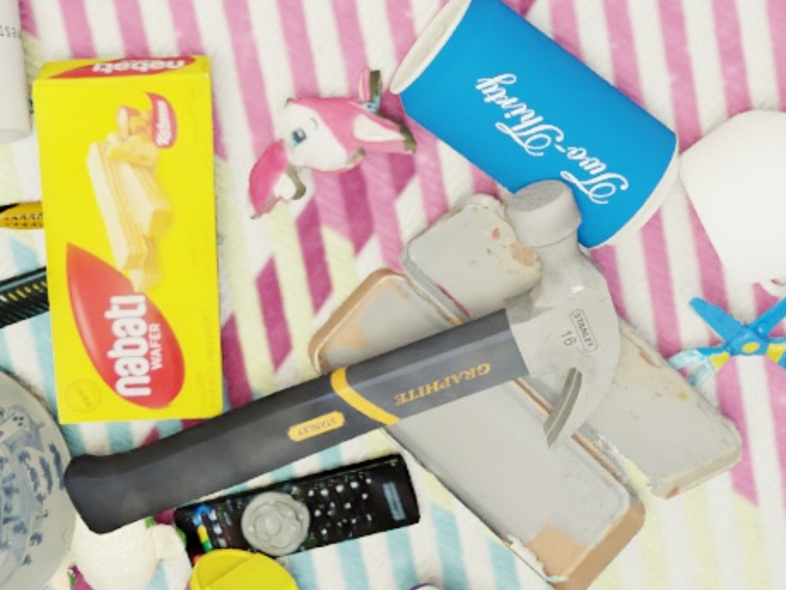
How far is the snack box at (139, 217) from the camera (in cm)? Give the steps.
Edges: (120, 58), (137, 421)
True span ≈ 19.7 cm
Span in the image = √((137 - 120)² + (421 - 58)²) = 363 px
Focal length ≈ 1570 px
Distance from the camera = focal length × true span / span in the image = 1570 × 19.7 / 363 = 85.2 cm
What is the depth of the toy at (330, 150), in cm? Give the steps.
Edges: (247, 192), (405, 123)
True span ≈ 9.3 cm
Span in the image = √((405 - 247)² + (192 - 123)²) = 172 px
Distance from the camera = focal length × true span / span in the image = 1570 × 9.3 / 172 = 84.9 cm
